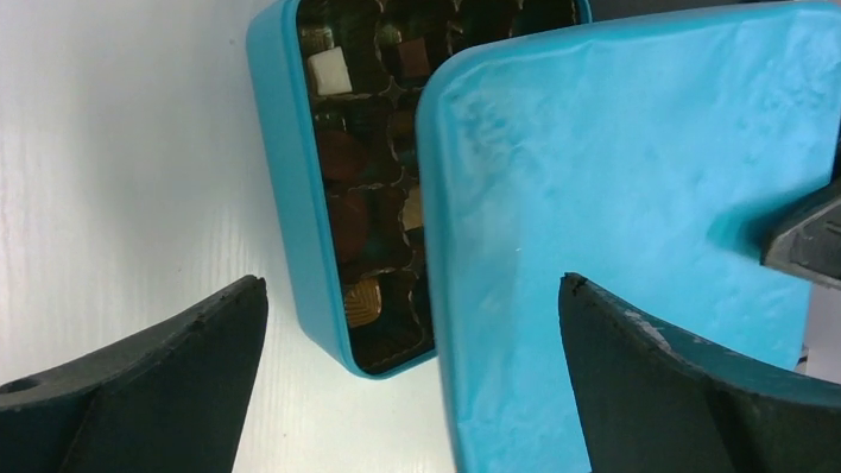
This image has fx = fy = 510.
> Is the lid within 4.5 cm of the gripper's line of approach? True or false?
False
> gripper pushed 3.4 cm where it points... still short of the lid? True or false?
True
